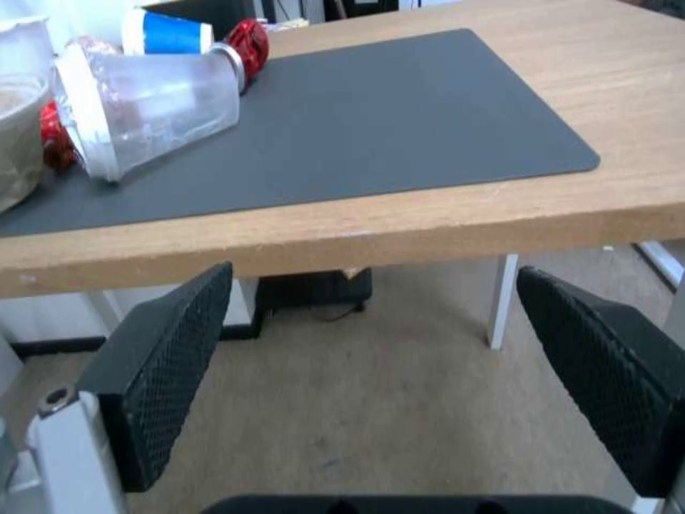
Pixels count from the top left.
Find the depth of the spot at x=128, y=90.
[A] 46.6 centimetres
[B] 28.3 centimetres
[B]
Measure the spot at x=429, y=138 to the spot at x=628, y=138, straight line.
[A] 57.5 centimetres
[B] 28.0 centimetres
[C] 13.6 centimetres
[C]
Pick the farther one: the spot at x=125, y=102 or the spot at x=628, y=138.
[A] the spot at x=628, y=138
[B] the spot at x=125, y=102
[B]
Give me the range from the camera to the spot at x=342, y=136.
[A] 31.5 centimetres
[B] 22.1 centimetres
[A]
